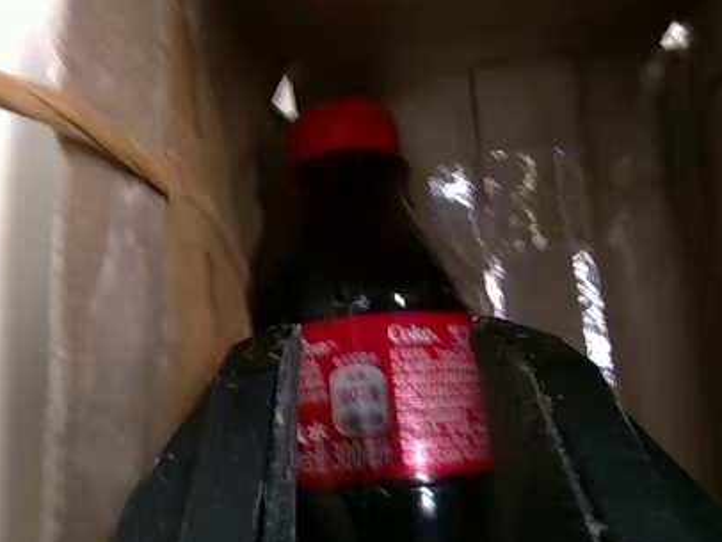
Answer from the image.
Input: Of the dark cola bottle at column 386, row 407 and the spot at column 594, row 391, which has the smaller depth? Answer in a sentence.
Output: Depth-wise, of the dark cola bottle at column 386, row 407 and the spot at column 594, row 391, the nearer is the spot at column 594, row 391.
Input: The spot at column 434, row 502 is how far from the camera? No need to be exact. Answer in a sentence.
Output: The depth at the spot at column 434, row 502 is 0.09 m.
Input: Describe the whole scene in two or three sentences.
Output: Two black gripper jaws reach in from the bottom of the view, on either side of a dark Coke bottle with a red cap and red label. Around it are brown, cardboard-like surfaces, with bright shiny reflections on the right. The lighting is dim and the picture is rather blurry, with a bright pale area along the left edge.
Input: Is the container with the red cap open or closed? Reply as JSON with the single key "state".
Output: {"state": "closed"}
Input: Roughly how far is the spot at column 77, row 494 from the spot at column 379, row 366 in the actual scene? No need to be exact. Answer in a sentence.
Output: Measured in 3D, the distance from the spot at column 77, row 494 to the spot at column 379, row 366 is 0.05 m.
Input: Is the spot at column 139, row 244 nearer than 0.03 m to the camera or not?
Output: Nope
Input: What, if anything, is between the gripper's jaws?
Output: A bottle of cola
